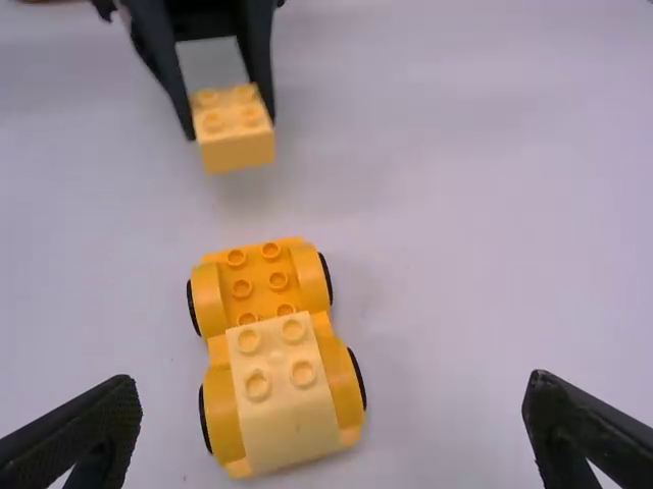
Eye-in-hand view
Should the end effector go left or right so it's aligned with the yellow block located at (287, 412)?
Should be left.
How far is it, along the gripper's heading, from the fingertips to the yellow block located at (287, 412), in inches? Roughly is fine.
That'd be 1 in.
